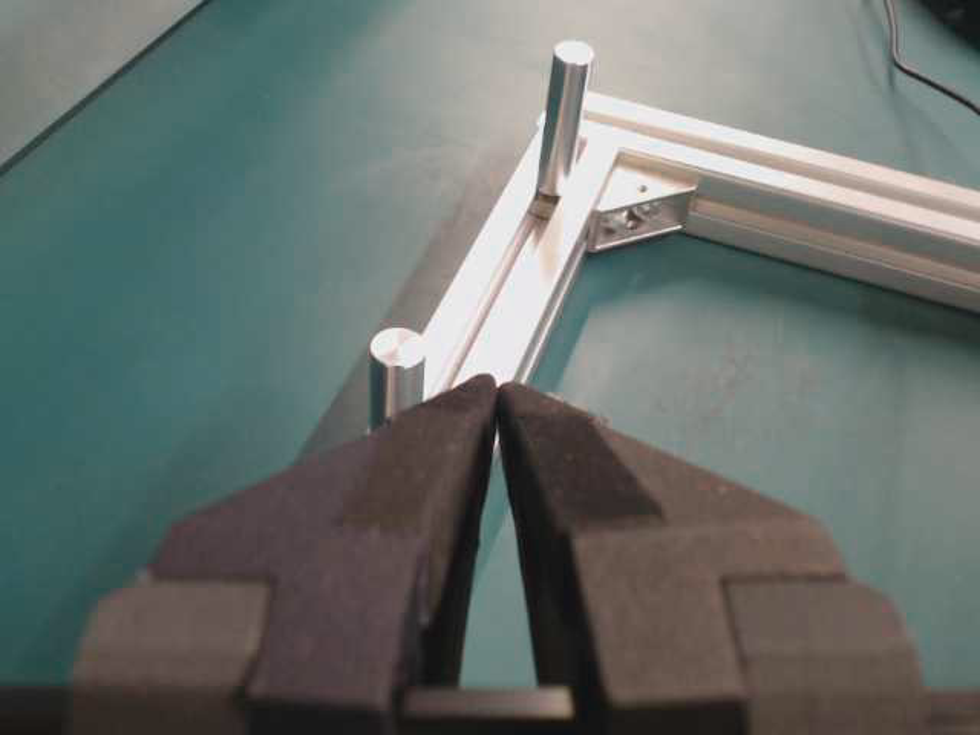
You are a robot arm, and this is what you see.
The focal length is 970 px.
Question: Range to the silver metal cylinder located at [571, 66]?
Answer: I'd say 305 mm.

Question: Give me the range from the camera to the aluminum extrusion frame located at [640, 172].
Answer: Looks like 369 mm.

